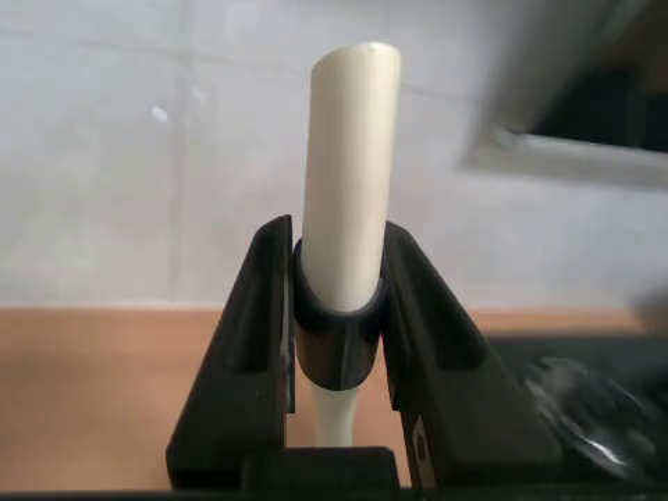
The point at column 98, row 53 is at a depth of 494 mm.
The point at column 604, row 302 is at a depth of 1135 mm.
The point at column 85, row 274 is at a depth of 672 mm.
